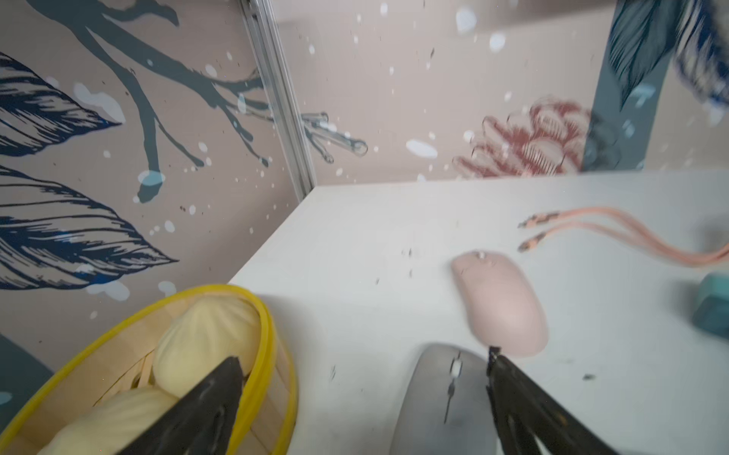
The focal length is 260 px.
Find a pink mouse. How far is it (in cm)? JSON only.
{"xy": [507, 318], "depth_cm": 21.0}
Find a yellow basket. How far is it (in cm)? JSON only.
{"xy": [110, 368], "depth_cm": 20.2}
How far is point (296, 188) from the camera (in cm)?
60.1
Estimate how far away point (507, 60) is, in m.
0.42
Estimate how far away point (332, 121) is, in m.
0.54
